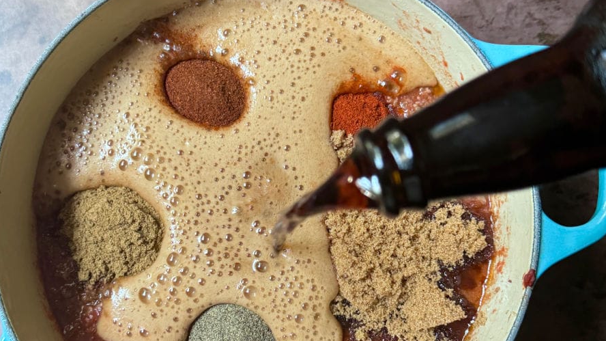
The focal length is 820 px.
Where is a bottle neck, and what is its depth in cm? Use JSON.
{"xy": [493, 132], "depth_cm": 25.1}
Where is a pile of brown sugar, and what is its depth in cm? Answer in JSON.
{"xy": [399, 268], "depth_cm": 42.0}
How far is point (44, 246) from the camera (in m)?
0.44
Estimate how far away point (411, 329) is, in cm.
42.7
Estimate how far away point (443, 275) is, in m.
0.43
